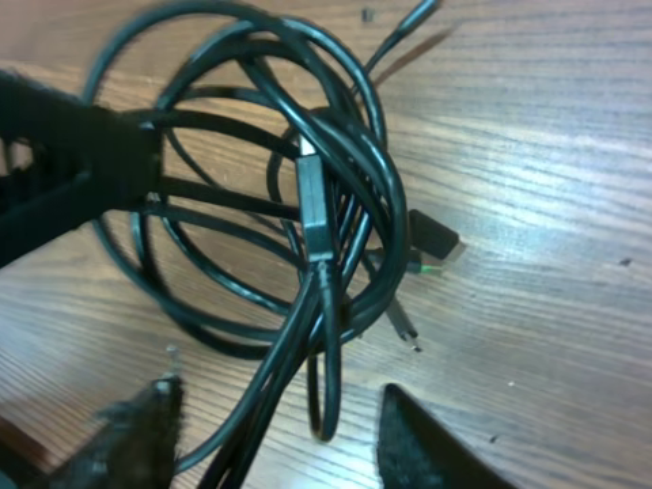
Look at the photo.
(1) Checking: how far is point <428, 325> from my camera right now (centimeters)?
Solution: 27.5cm, roughly.
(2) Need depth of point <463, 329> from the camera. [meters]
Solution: Around 0.268m.
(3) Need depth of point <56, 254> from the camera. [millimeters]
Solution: I'd say 388mm.
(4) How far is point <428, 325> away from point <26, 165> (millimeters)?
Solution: That's roughly 236mm.
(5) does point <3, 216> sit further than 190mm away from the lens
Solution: no
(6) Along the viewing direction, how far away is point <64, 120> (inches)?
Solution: Around 3.2in.
